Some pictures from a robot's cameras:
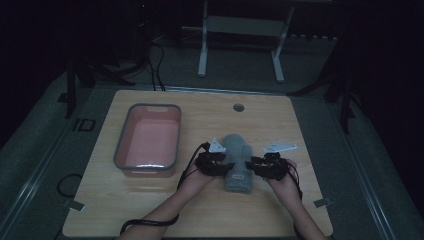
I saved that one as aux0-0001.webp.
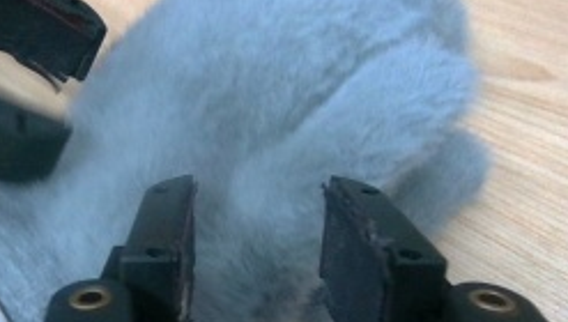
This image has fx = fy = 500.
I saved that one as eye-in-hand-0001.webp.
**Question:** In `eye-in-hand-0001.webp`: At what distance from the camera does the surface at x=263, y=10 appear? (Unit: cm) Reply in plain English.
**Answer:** 14.7 cm or so.

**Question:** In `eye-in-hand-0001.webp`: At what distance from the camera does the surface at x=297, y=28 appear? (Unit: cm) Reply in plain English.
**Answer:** 14.4 cm from the camera.

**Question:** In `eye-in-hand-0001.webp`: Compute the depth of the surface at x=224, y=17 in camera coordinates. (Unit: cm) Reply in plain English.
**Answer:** I'd estimate 14.6 cm.

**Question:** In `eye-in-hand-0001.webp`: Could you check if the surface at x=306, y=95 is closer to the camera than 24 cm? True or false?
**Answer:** True.

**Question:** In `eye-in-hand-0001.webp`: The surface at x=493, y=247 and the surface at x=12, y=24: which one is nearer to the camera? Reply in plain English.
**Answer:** The surface at x=12, y=24 is the nearer one.

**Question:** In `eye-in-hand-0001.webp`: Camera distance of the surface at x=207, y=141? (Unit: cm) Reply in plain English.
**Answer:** It's 13.4 cm away.

